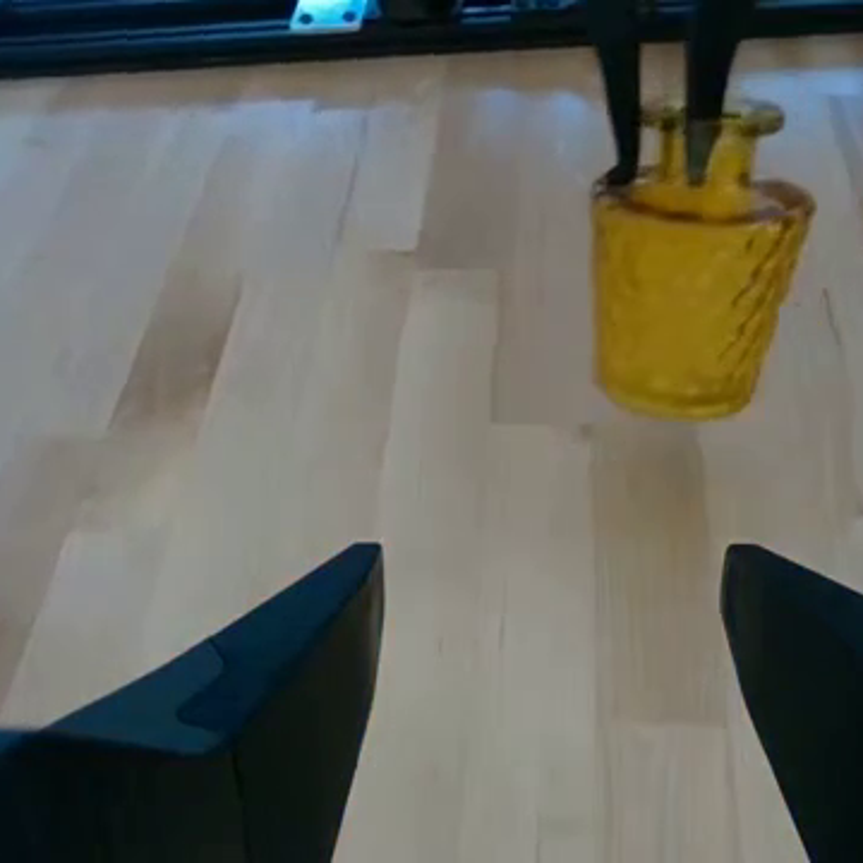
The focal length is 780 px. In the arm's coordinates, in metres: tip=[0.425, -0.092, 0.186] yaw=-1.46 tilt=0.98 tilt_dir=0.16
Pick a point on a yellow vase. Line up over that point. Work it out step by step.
Yellow vase: at (698, 243)
Where the gripper would land: (553, 824)
Offset right in the image ~ 0.054 m
Offset up in the image ~ 0.146 m
Image right, in the arm's axes = (cos(yaw), sin(yaw)) = (cos(-1.46), sin(-1.46)) = (0.111, -0.994)
Image up, in the arm's axes = (-sin(yaw), cos(yaw)) = (0.994, 0.111)
Move = offset right * image right + offset up * image up = 0.054 * (0.111, -0.994) + 0.146 * (0.994, 0.111) = (0.151, -0.037) m
Goal = tip + move = (0.425, -0.092) + (0.151, -0.037) = (0.576, -0.129) m
Distance to move = sqrt(0.151**2 + (-0.037)**2) = 0.155 m
Lined up already (within 0.02 m)? 0.155 >= 0.02, so no
